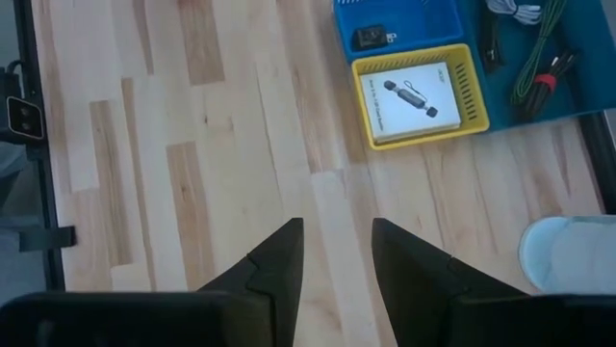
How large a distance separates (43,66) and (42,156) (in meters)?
0.120

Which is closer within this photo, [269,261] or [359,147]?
[269,261]

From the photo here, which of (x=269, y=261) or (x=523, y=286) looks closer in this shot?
(x=269, y=261)

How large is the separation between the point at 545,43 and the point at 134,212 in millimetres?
602

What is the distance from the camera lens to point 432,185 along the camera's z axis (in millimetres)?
424

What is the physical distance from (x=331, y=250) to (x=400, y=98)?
8.40 inches

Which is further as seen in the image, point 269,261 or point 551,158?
point 551,158

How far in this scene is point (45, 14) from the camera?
1.351ft

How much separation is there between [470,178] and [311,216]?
227mm

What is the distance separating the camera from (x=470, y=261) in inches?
16.36

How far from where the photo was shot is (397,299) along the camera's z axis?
83 mm

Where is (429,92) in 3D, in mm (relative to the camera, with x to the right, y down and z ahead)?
(156, -108, 399)

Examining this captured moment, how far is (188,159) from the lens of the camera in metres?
0.403

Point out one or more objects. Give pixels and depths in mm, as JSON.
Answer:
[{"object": "white card", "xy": [409, 99], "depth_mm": 396}]

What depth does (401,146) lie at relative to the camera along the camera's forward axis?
1.401 feet

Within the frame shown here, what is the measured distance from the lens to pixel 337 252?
404mm

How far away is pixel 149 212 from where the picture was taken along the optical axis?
39.2 centimetres

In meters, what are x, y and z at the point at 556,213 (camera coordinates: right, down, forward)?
(0.348, 0.053, 0.433)
